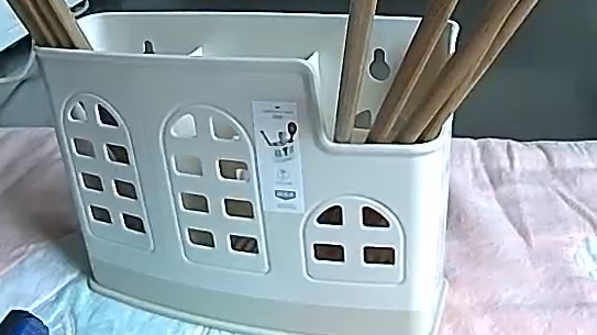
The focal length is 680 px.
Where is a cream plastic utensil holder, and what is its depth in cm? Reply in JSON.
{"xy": [221, 204], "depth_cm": 29.9}
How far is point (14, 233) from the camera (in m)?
0.412
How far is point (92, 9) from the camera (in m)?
0.991
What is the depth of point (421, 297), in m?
0.301
